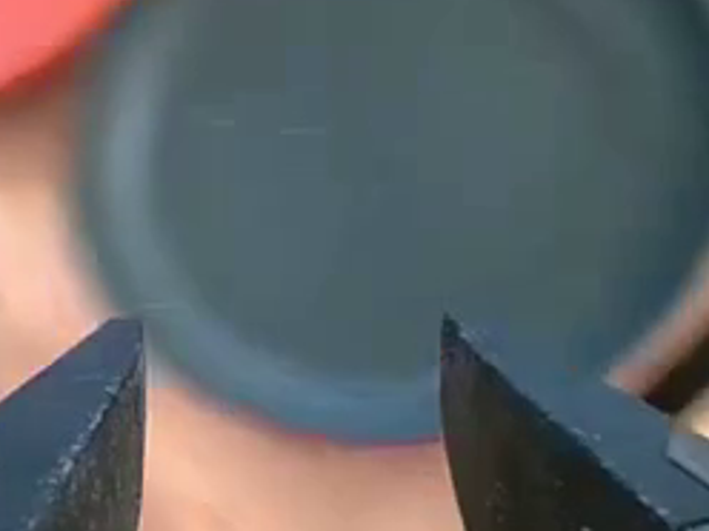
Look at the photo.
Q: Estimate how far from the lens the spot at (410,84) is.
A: approximately 29.2 cm
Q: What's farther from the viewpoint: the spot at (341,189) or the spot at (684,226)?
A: the spot at (341,189)
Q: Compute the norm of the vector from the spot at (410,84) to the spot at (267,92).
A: approximately 4.6 cm
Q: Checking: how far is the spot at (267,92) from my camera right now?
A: approximately 30.0 cm
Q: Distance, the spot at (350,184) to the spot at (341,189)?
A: approximately 0.3 cm
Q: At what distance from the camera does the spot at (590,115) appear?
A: approximately 26.6 cm
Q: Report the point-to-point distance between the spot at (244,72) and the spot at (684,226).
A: approximately 14.2 cm
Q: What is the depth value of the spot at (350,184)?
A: approximately 28.5 cm
